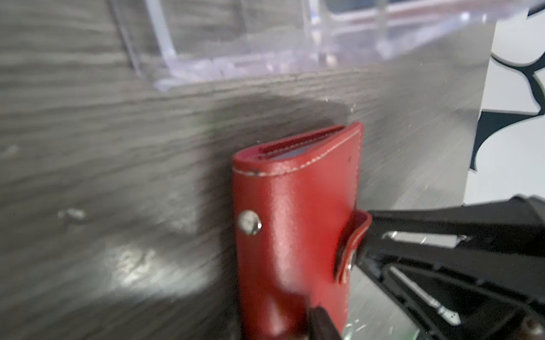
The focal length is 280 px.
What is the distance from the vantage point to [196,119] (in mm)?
73

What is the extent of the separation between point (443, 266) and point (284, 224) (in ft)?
0.28

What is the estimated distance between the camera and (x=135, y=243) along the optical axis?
0.222 feet

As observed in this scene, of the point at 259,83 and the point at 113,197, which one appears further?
the point at 259,83

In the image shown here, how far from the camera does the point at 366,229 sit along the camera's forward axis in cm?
12.4

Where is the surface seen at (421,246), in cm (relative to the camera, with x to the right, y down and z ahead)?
(6.5, 3.1, 12.3)

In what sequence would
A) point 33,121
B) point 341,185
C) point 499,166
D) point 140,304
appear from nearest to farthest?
point 33,121, point 140,304, point 341,185, point 499,166

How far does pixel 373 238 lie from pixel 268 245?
69 millimetres

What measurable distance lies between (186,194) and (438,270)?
0.355ft

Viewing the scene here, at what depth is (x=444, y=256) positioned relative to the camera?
4.66 inches

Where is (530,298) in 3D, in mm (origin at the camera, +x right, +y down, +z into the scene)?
(94, 44, 103)

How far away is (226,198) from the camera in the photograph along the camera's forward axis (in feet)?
0.29

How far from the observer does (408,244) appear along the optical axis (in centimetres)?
12.5

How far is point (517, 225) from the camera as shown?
11.6 cm

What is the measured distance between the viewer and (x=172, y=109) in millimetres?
68

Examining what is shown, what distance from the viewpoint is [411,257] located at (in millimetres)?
121

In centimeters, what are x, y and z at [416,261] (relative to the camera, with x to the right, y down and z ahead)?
(6.3, 3.7, 12.3)

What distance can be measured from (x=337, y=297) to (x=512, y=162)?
600mm

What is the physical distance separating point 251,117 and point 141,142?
0.113 feet

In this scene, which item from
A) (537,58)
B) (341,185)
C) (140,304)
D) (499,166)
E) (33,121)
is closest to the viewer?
(33,121)

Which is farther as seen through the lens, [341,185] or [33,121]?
[341,185]

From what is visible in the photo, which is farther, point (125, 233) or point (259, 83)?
point (259, 83)
